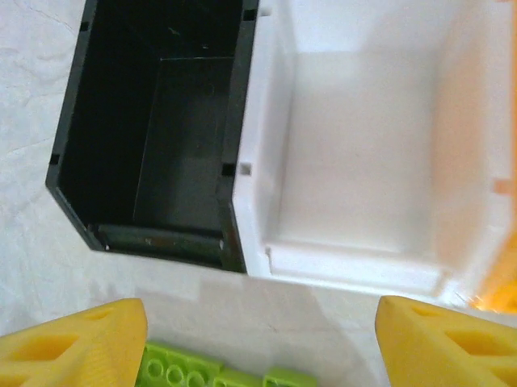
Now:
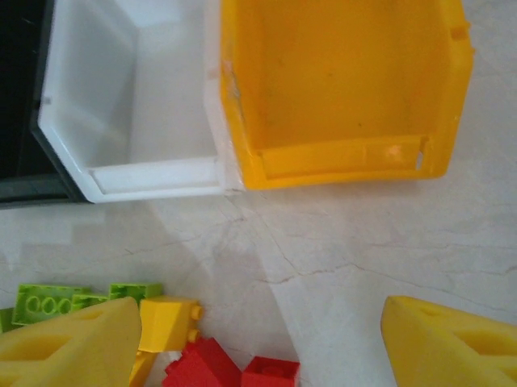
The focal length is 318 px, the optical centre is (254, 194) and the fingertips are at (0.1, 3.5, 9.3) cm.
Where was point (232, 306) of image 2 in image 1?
out of view
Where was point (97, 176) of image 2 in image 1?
[273, 256]
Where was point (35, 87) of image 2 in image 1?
[226, 145]
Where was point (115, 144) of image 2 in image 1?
[274, 201]
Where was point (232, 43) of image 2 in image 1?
out of view
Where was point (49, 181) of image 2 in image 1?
[204, 242]
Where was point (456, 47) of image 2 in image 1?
out of view
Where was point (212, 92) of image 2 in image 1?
[500, 213]
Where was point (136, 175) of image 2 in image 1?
[326, 263]
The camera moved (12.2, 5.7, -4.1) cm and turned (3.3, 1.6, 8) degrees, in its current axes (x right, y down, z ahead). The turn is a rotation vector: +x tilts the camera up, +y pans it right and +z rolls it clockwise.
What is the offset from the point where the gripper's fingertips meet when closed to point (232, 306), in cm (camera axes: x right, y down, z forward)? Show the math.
Match in image 1: out of view, so can't triangulate
Depth ≈ 22.7 cm
Right of the camera = (x − centre x) × depth ÷ focal length = (232 − 254) × 22.7 ÷ 318 = -1.6 cm
Down from the camera = (y − centre y) × depth ÷ focal length = (306 − 194) × 22.7 ÷ 318 = 8.0 cm
From the fingertips = (right, down, depth) − fingertips = (-1.6, 8.0, 22.7) − (0.1, 3.5, 9.3) = (-1.7, 4.5, 13.4) cm
Between the fingers? no
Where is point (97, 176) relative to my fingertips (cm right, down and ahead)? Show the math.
Match in image 1: (273, 256)
Lens distortion: small
Corrected for the turn = (273, 256) rotated by (-3.3, -1.6, -8) degrees = (274, 272)
Shift in x = 274 − 97 = 177 px
Pixels from centre = 274 − 254 = 20 px
Depth = (focal length × move right − pixels from centre × move ahead) ÷ shift = (318 × 12.2 − 20 × (-4.1)) ÷ 177 = (3879.6 − (-82)) ÷ 177 = 3961.6 ÷ 177 = 22.4 cm
Right of the camera = (x − centre x) × depth ÷ focal length = (97 − 254) × 22.4 ÷ 318 = -11.1 cm
Down from the camera = (y − centre y) × depth ÷ focal length = (176 − 194) × 22.4 ÷ 318 = -1.3 cm
From the fingertips = (right, down, depth) − fingertips = (-11.1, -1.3, 22.4) − (0.1, 3.5, 9.3) = (-11.2, -4.8, 13.1) cm
Between the fingers? no
